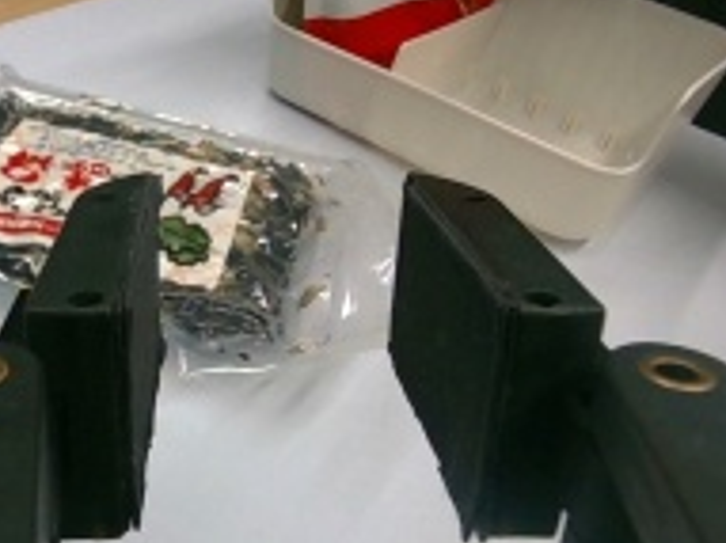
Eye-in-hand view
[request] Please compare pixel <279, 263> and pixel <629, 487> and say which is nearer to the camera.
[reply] Pixel <629, 487> sits closer.
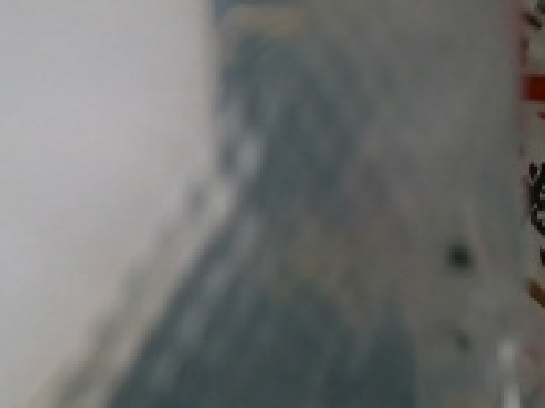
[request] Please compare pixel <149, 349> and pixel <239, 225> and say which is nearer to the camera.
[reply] Pixel <149, 349> sits closer.
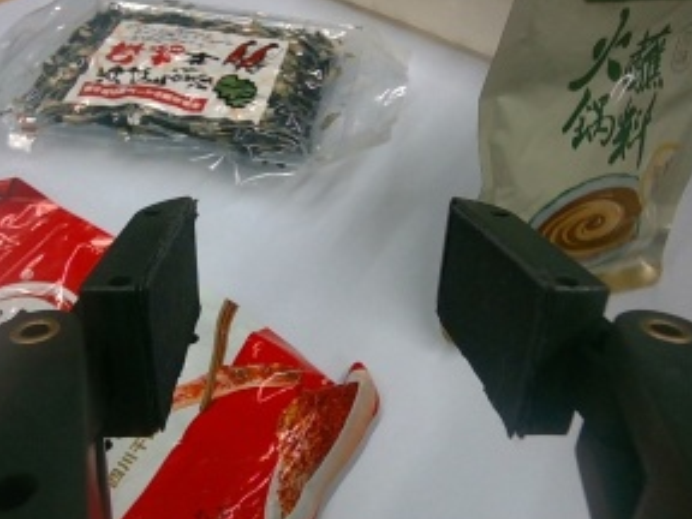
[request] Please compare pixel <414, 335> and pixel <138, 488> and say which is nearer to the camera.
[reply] Pixel <138, 488> sits closer.
